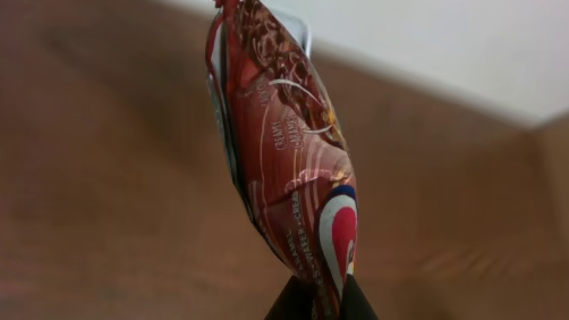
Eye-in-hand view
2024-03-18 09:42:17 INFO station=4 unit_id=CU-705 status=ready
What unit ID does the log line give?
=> CU-705
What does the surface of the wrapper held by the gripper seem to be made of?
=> Thin, shiny plastic film
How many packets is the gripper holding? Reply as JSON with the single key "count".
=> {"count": 1}
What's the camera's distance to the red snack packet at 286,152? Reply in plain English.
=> Close to 8.3 centimeters.
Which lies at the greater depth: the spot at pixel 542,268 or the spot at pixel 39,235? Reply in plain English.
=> Looks like the spot at pixel 542,268.
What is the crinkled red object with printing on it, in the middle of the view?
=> A snack packet
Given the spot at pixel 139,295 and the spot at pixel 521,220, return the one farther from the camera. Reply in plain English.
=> I think the spot at pixel 521,220.
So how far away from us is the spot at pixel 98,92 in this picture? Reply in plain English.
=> 37.8 centimeters from the camera.
